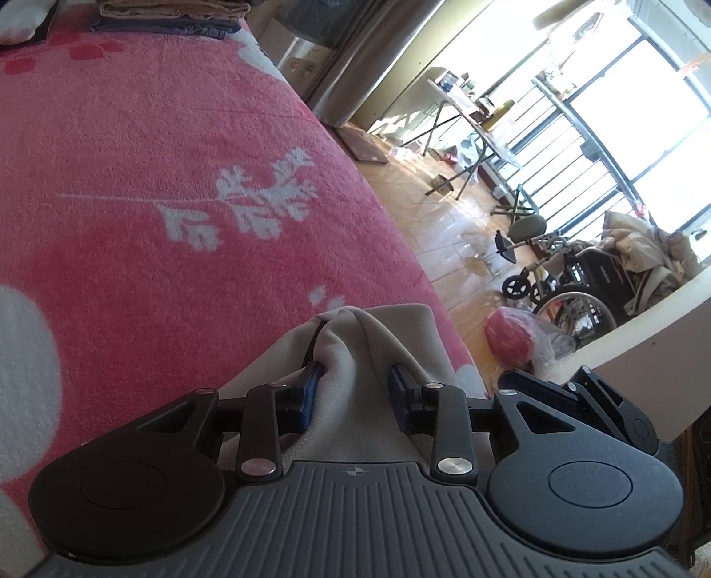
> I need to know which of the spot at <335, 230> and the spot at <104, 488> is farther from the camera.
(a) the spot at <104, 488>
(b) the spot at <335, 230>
(b)
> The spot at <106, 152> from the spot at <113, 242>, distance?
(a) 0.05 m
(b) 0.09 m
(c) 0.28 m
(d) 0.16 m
(b)
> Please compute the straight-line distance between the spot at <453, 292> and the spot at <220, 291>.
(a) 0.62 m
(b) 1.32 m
(b)
